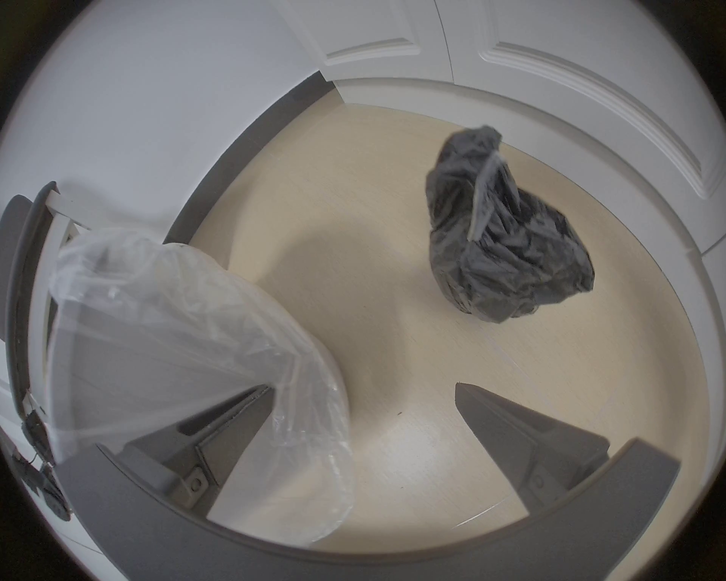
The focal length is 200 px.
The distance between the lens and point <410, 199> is 0.260m.
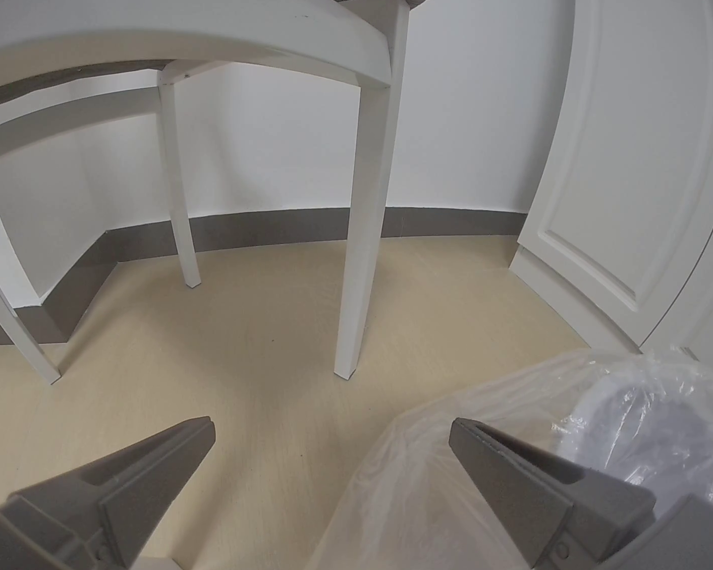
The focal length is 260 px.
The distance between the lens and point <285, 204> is 0.610m.
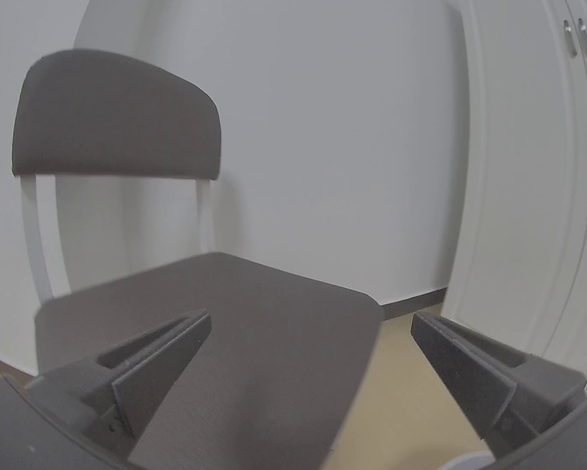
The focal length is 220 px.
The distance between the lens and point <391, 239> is 0.821m.
